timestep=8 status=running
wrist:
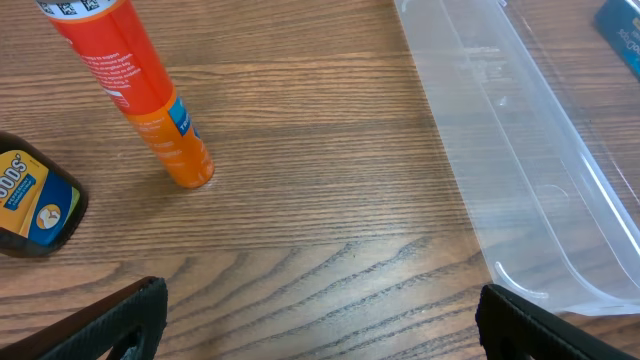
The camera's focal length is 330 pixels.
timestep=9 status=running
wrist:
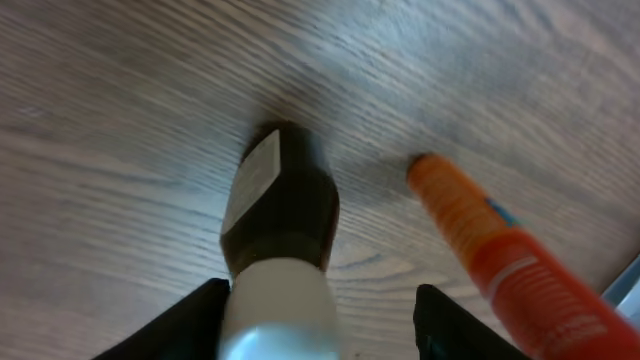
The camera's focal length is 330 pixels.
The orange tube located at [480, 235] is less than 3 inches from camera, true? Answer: no
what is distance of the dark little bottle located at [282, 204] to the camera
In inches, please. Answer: 4.3
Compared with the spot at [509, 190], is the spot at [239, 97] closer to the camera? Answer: yes
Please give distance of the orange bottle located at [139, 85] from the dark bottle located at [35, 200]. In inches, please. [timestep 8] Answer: 3.6
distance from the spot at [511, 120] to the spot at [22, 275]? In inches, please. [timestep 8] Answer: 13.2
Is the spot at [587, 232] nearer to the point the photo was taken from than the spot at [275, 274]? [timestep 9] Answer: no
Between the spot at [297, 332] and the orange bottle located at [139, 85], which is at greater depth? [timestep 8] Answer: spot at [297, 332]
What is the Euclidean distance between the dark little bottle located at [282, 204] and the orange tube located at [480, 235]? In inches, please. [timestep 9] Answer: 2.9
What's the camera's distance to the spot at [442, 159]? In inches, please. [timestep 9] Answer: 6.8
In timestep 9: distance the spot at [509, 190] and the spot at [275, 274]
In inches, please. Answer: 6.6
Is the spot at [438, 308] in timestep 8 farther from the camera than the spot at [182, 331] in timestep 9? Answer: yes
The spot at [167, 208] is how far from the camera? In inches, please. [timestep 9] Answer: 7.2
